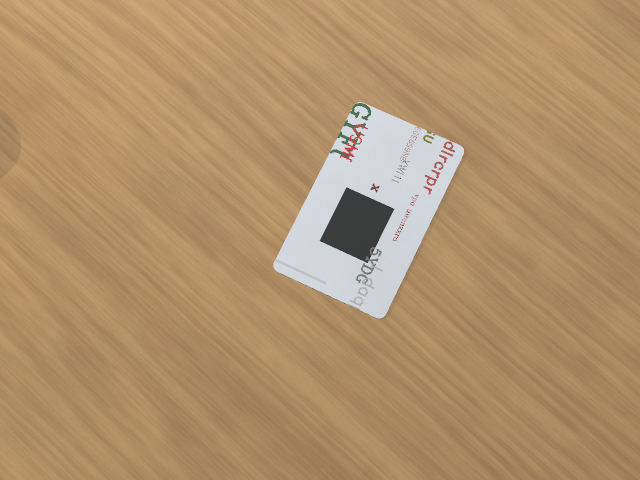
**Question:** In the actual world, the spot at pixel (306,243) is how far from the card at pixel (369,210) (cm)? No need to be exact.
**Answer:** roughly 3 centimetres

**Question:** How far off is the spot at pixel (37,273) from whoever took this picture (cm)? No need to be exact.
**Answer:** roughly 59 centimetres

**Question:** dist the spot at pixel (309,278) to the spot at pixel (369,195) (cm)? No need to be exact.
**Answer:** roughly 5 centimetres

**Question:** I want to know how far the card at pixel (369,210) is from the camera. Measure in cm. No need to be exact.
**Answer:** roughly 58 centimetres

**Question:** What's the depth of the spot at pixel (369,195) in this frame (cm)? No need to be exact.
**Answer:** roughly 59 centimetres

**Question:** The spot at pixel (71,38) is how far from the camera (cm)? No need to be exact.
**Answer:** roughly 62 centimetres

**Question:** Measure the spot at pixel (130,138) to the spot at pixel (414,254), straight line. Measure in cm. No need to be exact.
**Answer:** roughly 14 centimetres

